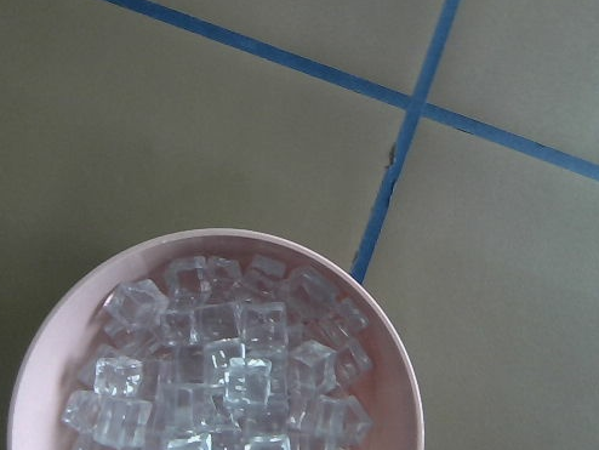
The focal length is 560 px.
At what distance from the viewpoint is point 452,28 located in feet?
1.26

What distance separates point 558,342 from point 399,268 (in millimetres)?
119

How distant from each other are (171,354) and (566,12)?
34.6 centimetres

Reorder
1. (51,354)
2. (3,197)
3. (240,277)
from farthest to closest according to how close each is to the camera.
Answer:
(3,197) → (240,277) → (51,354)

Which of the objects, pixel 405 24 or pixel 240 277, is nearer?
pixel 240 277

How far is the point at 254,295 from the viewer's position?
0.32 meters

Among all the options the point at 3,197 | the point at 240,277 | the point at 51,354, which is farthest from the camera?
the point at 3,197

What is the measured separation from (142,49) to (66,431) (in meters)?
0.24

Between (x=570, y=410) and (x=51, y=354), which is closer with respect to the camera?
(x=51, y=354)

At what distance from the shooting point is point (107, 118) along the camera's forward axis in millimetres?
371

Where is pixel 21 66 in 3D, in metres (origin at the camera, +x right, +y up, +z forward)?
(-0.186, 0.106, 0.369)

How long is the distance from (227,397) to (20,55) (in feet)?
0.86

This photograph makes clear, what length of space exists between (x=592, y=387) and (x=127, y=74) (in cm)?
37.8

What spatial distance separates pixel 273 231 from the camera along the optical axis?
377mm

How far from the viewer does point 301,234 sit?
1.237 feet

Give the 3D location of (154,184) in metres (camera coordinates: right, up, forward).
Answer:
(-0.097, 0.027, 0.373)

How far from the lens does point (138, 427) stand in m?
0.31

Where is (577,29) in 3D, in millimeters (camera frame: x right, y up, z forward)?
(193, 136, 388)

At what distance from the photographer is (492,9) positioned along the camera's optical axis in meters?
0.39

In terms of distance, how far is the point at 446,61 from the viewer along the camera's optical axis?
38.3 centimetres

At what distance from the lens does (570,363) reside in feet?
1.26

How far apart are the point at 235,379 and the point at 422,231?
15.9cm

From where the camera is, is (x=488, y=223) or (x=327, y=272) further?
(x=488, y=223)
